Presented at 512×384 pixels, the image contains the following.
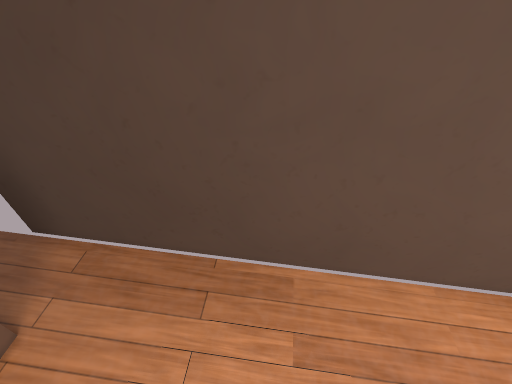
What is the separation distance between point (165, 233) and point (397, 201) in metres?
1.16

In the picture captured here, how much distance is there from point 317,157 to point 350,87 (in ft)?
0.89

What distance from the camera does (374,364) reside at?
1.15m

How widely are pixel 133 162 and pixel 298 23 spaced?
83.0cm

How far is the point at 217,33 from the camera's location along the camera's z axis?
0.76m

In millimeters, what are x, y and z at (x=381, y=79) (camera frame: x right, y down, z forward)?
(376, -337, 784)

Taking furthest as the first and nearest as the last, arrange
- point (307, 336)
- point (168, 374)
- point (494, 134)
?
point (307, 336), point (168, 374), point (494, 134)

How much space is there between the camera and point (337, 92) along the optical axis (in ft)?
2.71

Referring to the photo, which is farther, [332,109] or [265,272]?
[265,272]

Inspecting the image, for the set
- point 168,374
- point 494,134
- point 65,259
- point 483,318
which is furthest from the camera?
point 65,259

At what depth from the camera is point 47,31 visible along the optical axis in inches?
31.80

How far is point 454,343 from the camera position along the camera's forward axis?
122.2cm

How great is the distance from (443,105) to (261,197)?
2.375 feet

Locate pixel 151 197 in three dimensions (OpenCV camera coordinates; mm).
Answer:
(-502, 26, 1257)

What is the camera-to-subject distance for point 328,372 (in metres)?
1.12

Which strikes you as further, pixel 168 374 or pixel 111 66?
pixel 168 374

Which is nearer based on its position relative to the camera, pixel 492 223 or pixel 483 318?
pixel 492 223

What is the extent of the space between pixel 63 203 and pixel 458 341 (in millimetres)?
2067

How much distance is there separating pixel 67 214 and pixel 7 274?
16.87 inches

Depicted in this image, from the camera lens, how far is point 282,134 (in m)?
0.95

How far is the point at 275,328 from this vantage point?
1.24m

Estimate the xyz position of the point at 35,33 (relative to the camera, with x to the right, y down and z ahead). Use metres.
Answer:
(-0.688, -0.495, 0.816)

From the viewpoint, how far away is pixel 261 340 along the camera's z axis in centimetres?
119.9
